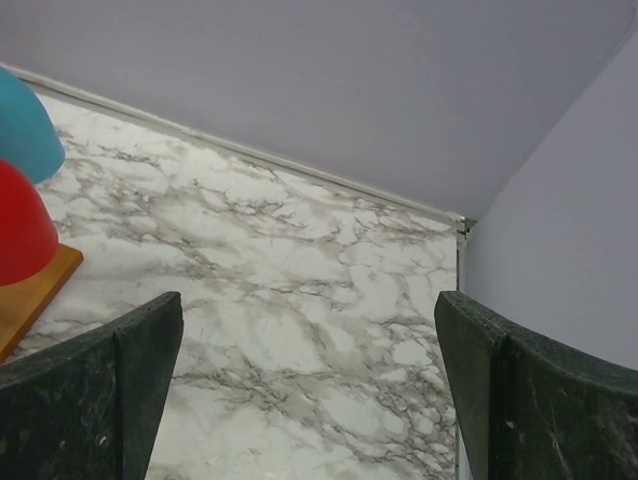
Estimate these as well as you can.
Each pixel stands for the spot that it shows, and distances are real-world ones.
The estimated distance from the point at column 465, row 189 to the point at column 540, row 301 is 27.7 cm.
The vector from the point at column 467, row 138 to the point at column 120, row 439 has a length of 67.8 cm.
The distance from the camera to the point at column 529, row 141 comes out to 65.7 cm.
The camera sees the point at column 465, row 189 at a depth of 75.7 cm.
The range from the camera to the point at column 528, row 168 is 67.3 cm.
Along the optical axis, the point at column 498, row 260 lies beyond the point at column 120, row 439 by 57.8 cm.
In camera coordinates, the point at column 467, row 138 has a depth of 67.9 cm.
